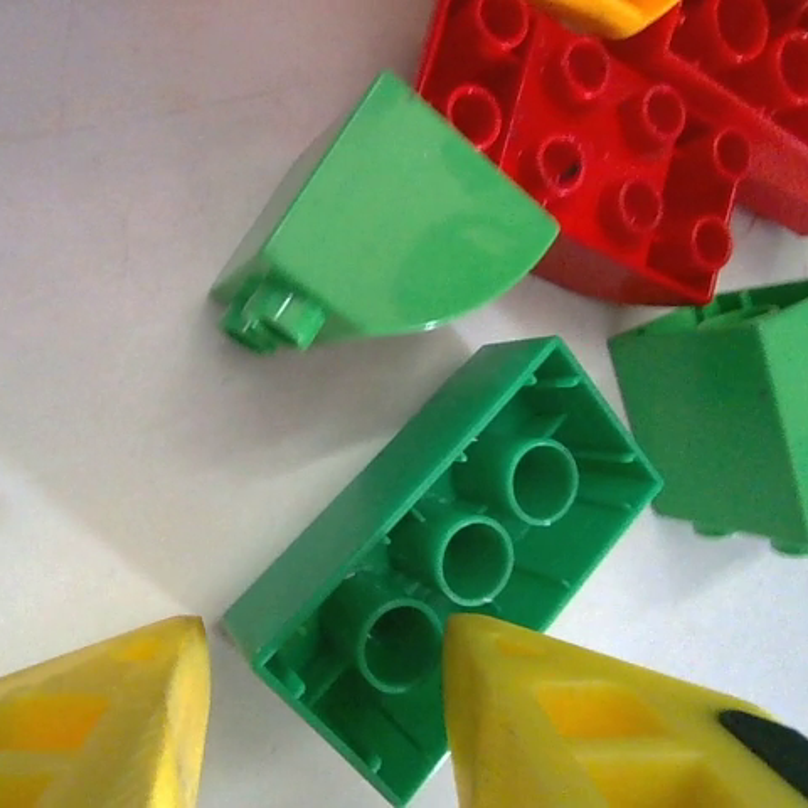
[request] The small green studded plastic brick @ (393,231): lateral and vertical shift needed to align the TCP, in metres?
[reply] right 0.008 / up 0.056
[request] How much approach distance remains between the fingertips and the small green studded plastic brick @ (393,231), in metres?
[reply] 0.012
